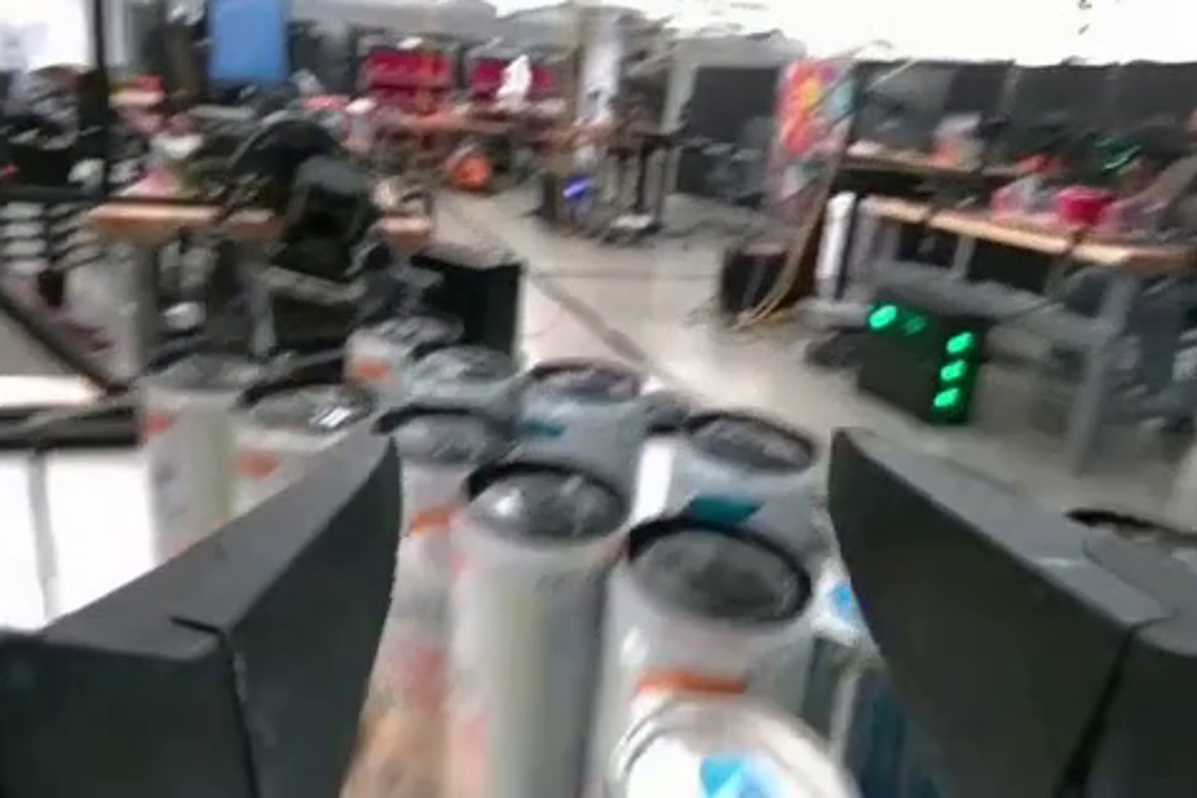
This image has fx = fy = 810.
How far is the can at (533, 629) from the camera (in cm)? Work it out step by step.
True size ≈ 4.4 cm
Endpoints: (452, 627), (598, 631)
Apparent size = √((598 - 452)² + (631 - 627)²) = 146 px
Distance = focal length × true size / apparent size = 810 × 4.4 / 146 = 24.4 cm
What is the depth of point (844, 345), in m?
3.857
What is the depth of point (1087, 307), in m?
2.966
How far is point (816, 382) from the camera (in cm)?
355.9
